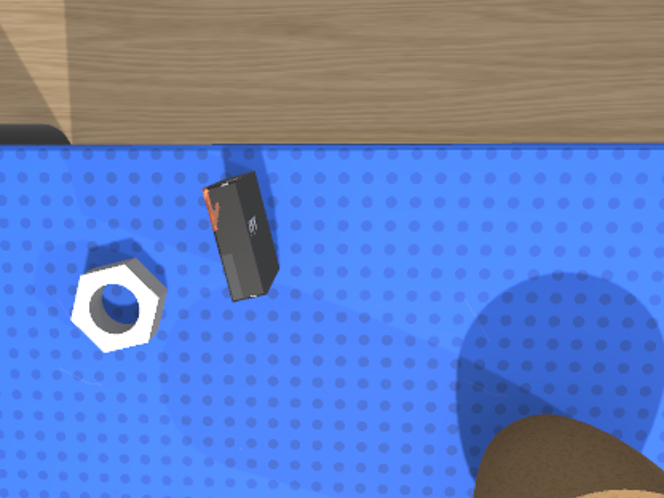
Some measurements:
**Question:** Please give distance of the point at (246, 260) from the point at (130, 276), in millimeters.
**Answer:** 64

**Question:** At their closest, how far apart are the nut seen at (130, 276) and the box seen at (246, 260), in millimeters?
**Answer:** 35

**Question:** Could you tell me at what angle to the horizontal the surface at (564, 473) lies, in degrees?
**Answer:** 88

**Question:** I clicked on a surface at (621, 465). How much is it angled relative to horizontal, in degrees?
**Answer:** 88

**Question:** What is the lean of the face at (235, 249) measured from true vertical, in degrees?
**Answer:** 90

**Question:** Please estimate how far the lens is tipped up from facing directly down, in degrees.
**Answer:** 9

